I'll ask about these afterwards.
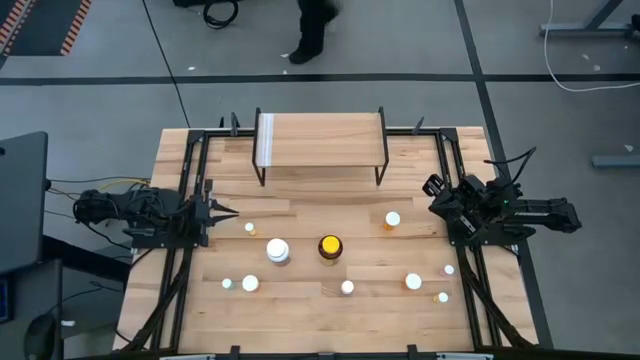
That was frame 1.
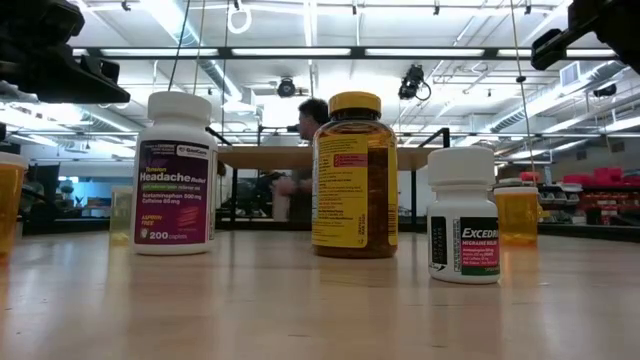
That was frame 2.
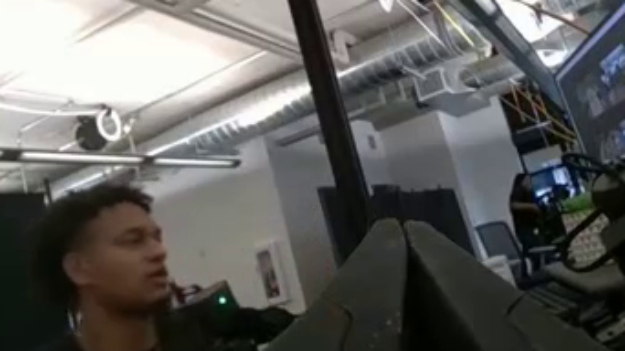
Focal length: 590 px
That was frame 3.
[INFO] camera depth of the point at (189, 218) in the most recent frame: 15.3 feet.
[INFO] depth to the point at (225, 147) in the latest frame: 15.1 feet.
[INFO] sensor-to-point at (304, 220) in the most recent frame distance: 14.9 feet.
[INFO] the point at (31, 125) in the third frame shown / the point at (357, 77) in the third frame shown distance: 7.4 feet.
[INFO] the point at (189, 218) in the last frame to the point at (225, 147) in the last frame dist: 2.0 feet.
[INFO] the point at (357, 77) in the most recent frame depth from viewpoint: 13.3 feet.
